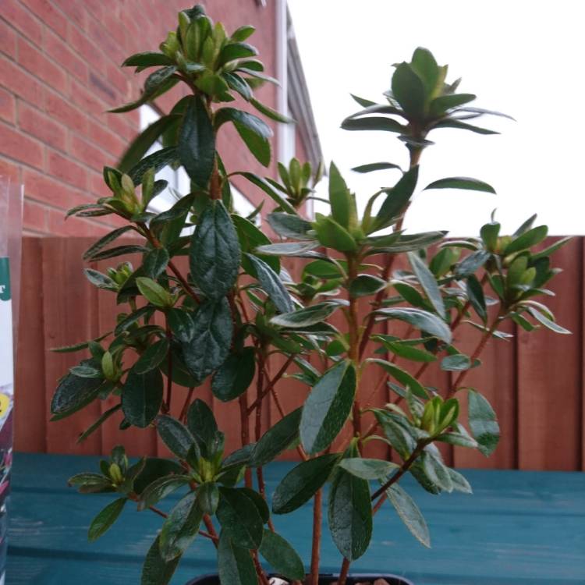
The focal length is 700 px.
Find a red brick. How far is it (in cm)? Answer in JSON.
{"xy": [41, 65], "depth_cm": 180.4}
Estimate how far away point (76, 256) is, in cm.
183.1
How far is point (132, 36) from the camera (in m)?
2.368
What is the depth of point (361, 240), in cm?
78.1
